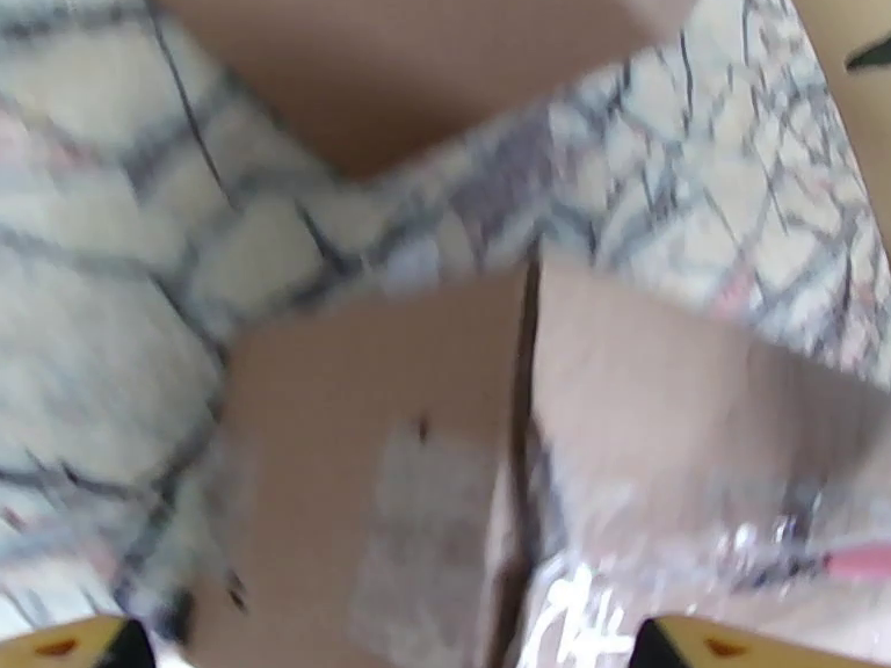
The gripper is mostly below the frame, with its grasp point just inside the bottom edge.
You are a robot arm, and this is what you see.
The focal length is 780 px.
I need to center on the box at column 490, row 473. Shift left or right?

right

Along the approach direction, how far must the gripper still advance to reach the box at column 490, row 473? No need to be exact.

around 0.05 meters

